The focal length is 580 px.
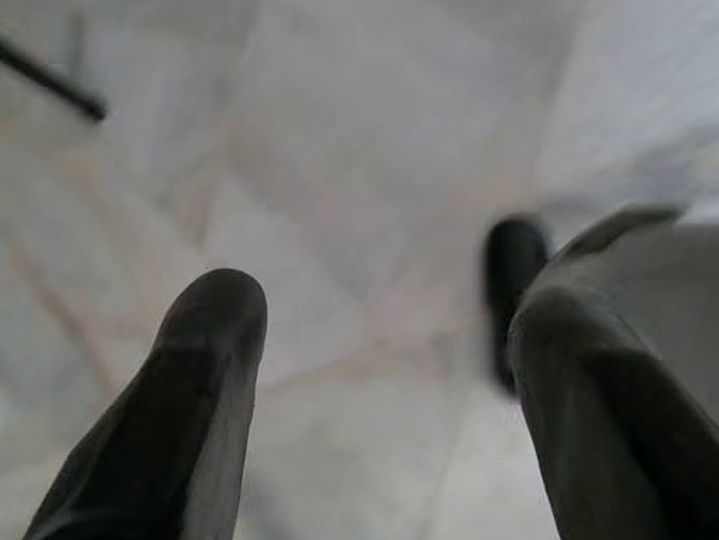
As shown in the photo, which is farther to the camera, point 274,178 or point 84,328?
point 84,328

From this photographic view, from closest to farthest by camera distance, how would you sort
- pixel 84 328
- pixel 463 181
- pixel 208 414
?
pixel 208 414, pixel 463 181, pixel 84 328

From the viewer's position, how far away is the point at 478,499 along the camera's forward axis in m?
0.643

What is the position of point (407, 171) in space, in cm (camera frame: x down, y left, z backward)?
(-10.8, -5.1, -63.8)

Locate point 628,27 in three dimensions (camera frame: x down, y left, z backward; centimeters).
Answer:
(-24.8, -27.6, -60.1)

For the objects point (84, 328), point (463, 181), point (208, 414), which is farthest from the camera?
point (84, 328)

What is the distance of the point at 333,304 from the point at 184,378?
23.16 inches

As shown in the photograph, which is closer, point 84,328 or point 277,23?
point 277,23

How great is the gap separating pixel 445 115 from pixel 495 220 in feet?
0.412

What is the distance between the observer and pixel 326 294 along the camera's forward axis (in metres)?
0.655

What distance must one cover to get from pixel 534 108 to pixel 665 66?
135mm

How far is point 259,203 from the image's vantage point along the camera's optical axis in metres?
0.665

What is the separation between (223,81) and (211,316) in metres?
0.637

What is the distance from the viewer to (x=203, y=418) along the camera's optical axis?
0.062m

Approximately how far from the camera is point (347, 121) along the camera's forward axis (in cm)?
64.4

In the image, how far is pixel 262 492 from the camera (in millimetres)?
675

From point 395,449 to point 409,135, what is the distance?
1.156 feet

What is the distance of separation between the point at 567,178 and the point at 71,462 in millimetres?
626

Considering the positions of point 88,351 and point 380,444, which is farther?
point 88,351

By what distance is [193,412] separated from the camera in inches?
2.43

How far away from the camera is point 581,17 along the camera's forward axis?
1.986 ft

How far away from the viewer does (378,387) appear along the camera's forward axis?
0.651m

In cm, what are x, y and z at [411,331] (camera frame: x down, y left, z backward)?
(7.0, -5.7, -64.4)
